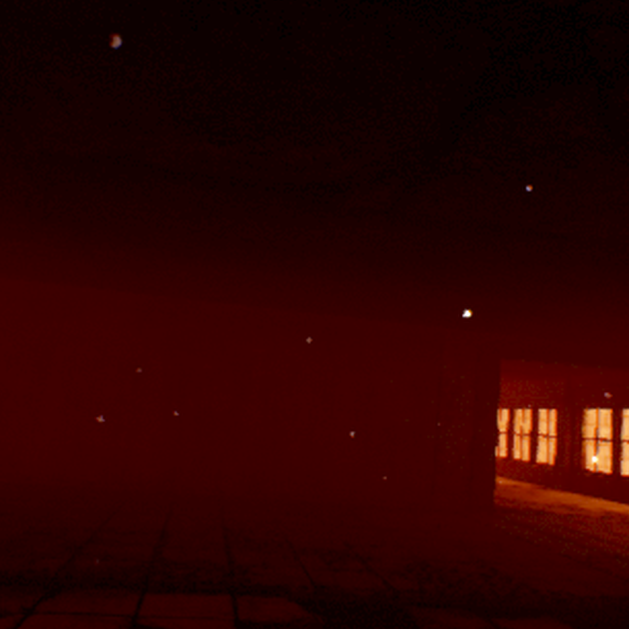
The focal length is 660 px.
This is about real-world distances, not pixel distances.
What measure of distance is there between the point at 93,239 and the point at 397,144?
12.2ft

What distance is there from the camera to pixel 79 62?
3.29m

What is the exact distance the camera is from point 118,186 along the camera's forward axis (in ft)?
15.7

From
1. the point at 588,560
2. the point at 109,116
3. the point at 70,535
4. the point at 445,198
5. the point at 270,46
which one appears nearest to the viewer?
the point at 270,46

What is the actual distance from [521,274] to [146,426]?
5.41m

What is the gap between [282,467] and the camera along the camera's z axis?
9.20 m

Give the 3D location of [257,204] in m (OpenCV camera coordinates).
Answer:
(-0.41, -0.82, 4.91)

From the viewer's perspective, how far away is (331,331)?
9.59 meters

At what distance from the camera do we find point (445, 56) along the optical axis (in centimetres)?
292

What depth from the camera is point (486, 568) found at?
5.44m

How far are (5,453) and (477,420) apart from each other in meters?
6.57

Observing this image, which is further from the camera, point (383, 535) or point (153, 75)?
point (383, 535)

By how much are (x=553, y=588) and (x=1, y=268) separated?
282 inches

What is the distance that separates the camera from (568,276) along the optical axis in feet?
20.2

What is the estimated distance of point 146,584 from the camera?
4.25m

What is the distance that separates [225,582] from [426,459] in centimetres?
568

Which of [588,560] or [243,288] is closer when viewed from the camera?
[588,560]

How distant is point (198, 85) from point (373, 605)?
3467 millimetres

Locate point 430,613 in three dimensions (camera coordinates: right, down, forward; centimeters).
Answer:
(78, 198, 431)

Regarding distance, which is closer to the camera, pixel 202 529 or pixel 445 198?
pixel 445 198

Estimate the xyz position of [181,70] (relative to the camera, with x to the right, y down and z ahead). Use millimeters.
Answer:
(-641, -1188, 3249)

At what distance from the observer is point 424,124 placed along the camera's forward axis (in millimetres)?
3499

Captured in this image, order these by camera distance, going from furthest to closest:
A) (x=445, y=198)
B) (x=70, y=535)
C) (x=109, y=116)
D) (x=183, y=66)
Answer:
(x=70, y=535)
(x=445, y=198)
(x=109, y=116)
(x=183, y=66)
